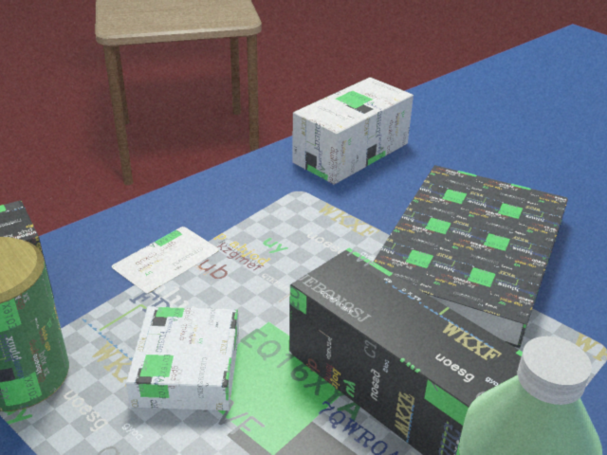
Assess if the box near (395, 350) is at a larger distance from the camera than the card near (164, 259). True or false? False.
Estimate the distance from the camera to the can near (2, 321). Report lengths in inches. 18.8 inches, roughly.
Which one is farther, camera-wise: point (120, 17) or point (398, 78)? I'd go with point (398, 78).
